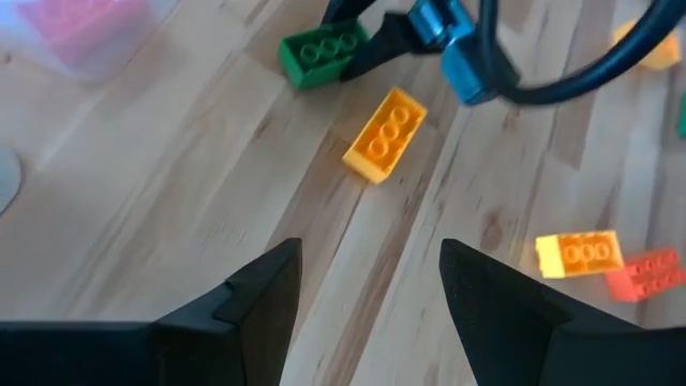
### Are my fingertips within 11 cm of the orange block at column 377, row 149?
A: No
B: Yes
A

### Please report the distance between the lens and the green block at column 317, row 52.
A: 24.3 cm
B: 13.6 cm
A

### My fingers vs the green block at column 317, row 52: how far apart, left to right?
A: 3.0 cm to the right
B: 3.0 cm to the left
B

